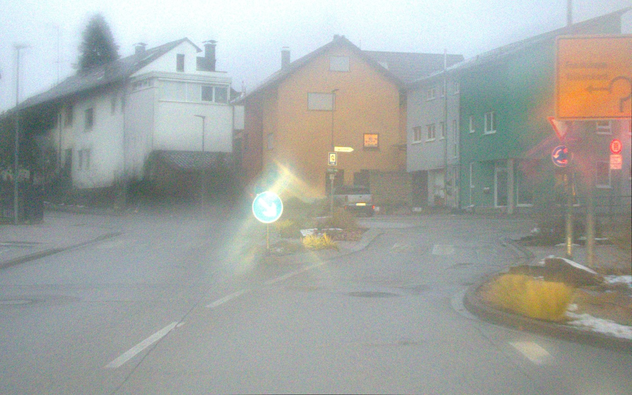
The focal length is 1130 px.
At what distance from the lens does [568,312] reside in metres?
12.2

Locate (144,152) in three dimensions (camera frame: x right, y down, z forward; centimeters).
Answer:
(-943, -227, 6266)

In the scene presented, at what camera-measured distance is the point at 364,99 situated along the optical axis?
253ft

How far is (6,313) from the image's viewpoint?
13402 mm

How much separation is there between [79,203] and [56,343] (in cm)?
5898

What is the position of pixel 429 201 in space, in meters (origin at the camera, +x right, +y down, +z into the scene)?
(6.55, 0.44, 63.85)

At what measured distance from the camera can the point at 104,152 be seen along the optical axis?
68227mm

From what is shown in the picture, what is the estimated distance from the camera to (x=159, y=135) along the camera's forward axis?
60414mm

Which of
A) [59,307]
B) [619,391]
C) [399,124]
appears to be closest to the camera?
[619,391]

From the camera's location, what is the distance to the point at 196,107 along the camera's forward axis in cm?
6133

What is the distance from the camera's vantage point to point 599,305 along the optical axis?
12544 millimetres

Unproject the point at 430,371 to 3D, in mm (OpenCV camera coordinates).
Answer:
(976, 1480, 9469)

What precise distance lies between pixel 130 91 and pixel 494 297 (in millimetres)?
51234

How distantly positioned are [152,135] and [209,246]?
134 feet

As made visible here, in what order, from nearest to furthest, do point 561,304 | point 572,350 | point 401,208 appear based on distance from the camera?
point 572,350 → point 561,304 → point 401,208

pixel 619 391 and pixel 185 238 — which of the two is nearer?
pixel 619 391

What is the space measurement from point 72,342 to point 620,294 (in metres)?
6.39

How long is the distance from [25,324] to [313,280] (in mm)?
9919

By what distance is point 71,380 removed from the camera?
8733 millimetres

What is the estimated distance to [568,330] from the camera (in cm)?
1202

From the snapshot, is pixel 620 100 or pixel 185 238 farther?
pixel 185 238

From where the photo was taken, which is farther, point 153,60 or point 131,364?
point 153,60

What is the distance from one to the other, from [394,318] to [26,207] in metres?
29.0
